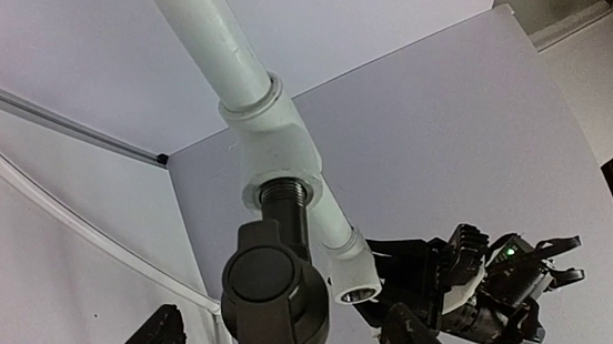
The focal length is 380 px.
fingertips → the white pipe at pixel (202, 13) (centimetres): 11
